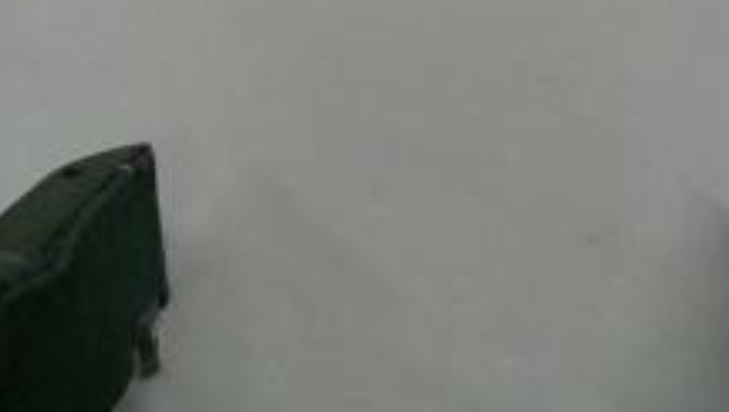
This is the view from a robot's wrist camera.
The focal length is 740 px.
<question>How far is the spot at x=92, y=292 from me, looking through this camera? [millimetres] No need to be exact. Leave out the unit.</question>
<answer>75</answer>
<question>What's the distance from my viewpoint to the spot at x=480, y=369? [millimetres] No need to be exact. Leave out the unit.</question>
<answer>102</answer>
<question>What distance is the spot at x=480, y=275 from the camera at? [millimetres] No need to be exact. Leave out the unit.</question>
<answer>107</answer>
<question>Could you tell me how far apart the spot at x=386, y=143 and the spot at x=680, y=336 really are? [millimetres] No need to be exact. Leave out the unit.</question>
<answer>51</answer>
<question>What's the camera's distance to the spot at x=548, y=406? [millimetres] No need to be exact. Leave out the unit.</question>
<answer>100</answer>
